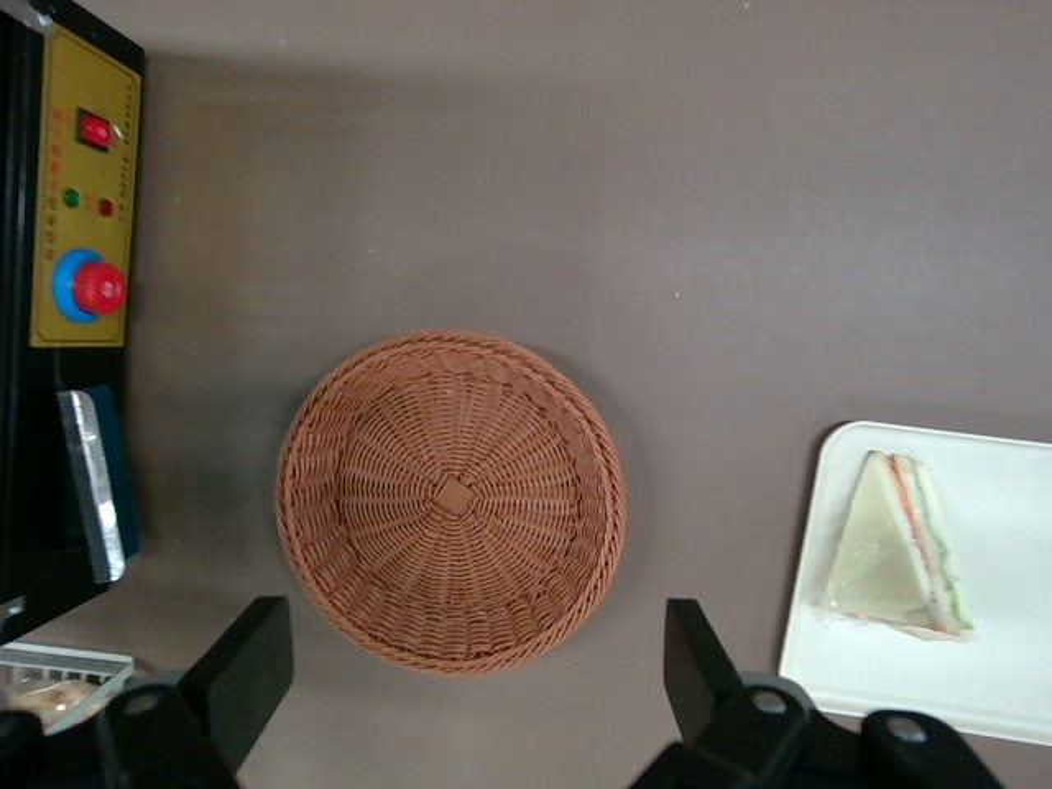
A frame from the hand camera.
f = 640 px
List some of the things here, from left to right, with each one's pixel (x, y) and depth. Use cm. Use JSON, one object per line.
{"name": "white plastic basket", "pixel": [43, 655], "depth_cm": 62.5}
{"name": "round wicker basket", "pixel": [447, 502], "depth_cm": 56.3}
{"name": "wrapped sandwich", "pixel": [893, 562], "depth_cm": 49.5}
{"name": "white rectangular plate", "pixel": [995, 493], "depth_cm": 54.0}

